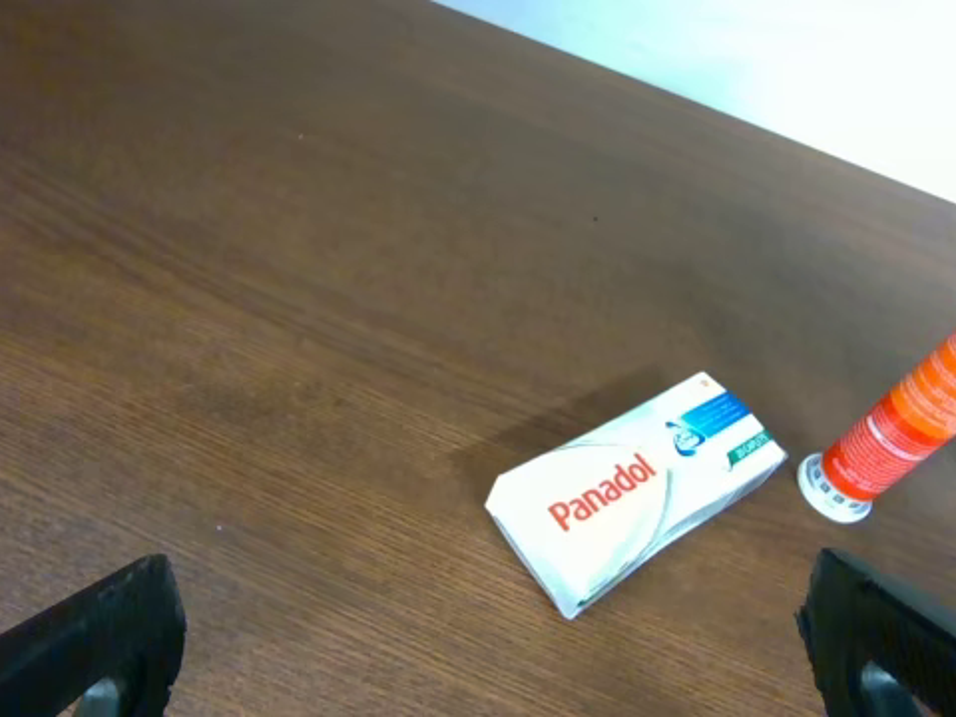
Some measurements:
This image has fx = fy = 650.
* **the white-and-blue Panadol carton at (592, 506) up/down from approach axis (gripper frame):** Down by 7.6 cm.
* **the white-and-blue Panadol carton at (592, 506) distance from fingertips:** 14.0 cm.
